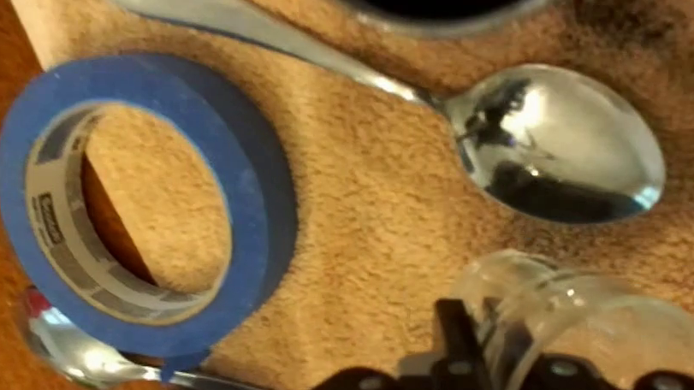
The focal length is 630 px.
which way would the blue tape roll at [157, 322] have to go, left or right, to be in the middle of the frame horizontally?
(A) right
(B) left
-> A
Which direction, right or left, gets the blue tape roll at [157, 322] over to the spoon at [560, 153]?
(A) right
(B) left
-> A
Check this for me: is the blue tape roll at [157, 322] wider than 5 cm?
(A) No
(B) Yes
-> B
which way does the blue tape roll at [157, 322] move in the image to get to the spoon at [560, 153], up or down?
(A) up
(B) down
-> A
